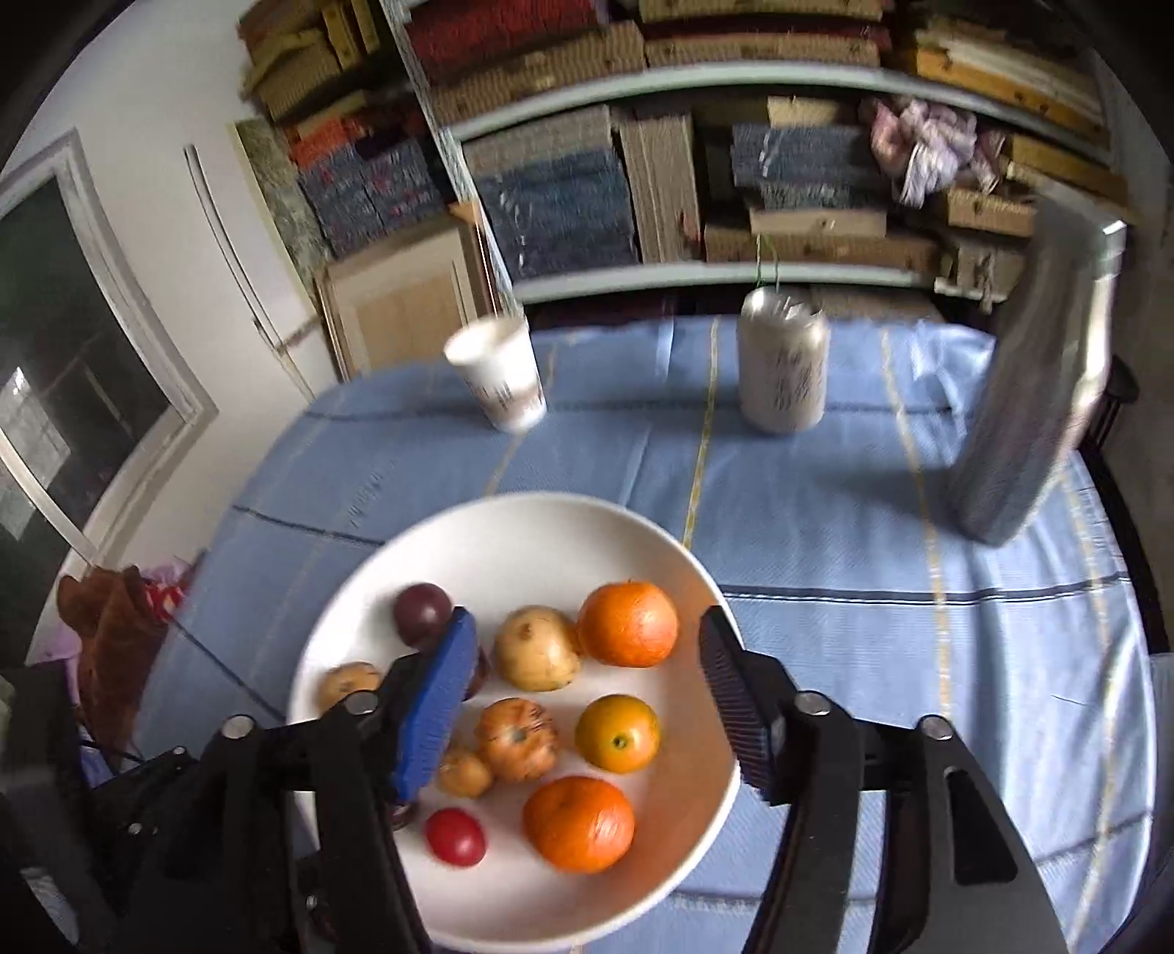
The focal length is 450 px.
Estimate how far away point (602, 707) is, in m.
0.177
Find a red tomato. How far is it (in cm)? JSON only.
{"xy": [454, 836], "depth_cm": 15.2}
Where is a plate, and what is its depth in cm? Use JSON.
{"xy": [507, 551], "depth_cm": 27.9}
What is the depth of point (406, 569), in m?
0.278
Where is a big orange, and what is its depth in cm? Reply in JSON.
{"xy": [580, 823], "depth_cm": 13.9}
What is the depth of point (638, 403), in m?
0.373
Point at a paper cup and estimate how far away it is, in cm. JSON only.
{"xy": [491, 352], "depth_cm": 32.9}
